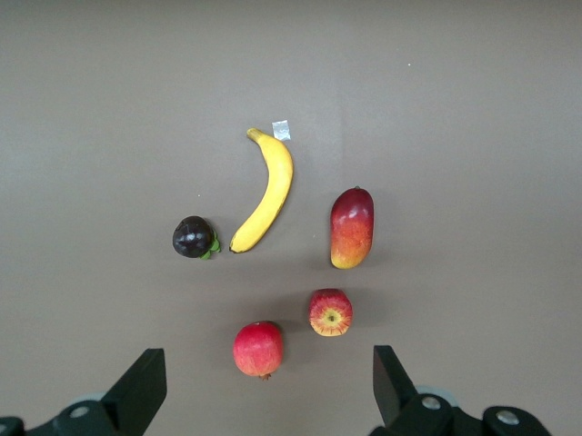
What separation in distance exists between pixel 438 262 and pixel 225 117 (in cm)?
40.1

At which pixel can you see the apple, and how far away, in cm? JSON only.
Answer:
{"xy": [330, 312], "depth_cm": 50.7}

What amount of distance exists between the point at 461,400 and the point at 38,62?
33.86 inches

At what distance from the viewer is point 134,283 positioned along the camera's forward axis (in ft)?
1.872

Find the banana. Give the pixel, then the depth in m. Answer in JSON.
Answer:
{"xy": [279, 184], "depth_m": 0.517}

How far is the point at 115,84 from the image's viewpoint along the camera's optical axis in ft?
1.758

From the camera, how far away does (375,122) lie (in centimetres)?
53.3

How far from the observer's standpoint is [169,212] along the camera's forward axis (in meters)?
0.556

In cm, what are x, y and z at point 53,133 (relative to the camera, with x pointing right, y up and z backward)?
(-37.7, 13.9, -54.7)

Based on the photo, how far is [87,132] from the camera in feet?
1.788

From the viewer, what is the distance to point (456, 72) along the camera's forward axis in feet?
1.708

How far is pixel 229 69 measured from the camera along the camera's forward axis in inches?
20.84

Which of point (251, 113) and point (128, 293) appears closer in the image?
point (251, 113)

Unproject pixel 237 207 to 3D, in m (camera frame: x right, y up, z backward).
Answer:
(-0.088, 0.023, -0.553)

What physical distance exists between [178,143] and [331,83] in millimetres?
251

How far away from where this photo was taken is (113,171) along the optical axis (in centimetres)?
55.1

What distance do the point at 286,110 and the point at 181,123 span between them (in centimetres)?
16.3

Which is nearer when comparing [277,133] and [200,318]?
[277,133]

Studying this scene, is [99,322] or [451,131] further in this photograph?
[99,322]
